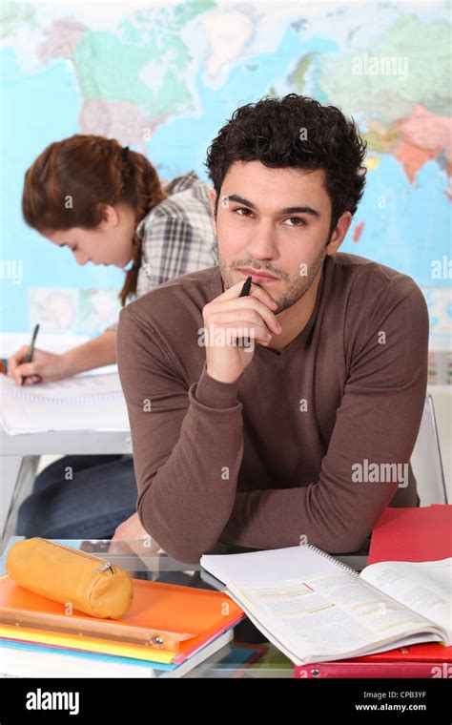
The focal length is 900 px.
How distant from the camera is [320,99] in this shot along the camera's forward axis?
3.22m

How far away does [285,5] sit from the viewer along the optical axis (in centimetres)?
318

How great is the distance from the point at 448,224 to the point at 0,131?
1.66m

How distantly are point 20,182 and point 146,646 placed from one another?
2657mm

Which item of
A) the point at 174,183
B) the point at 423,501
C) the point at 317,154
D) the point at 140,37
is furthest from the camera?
the point at 140,37

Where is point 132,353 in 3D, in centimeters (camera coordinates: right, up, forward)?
(-15, 1, 140)

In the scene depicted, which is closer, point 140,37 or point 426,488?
point 426,488

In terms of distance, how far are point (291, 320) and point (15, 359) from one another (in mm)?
892

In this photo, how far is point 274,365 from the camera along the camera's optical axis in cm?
144

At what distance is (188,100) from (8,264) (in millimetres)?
883

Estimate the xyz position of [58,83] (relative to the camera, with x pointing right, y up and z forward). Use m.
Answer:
(-0.60, 1.01, 3.23)

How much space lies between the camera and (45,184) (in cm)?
230

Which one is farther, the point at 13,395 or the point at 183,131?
the point at 183,131

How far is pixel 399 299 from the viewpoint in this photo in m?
1.44

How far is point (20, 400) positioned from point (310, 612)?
116 cm

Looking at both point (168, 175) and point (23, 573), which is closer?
point (23, 573)

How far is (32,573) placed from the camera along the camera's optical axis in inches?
38.7

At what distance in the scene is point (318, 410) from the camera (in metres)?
1.46

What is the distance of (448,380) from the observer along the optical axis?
10.4ft

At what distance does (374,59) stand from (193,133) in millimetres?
702

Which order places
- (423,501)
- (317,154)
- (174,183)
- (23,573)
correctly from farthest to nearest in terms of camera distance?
(174,183), (423,501), (317,154), (23,573)

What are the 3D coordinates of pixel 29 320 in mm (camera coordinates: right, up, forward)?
(-728, 157, 3309)

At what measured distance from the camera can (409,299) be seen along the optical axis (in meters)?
1.45
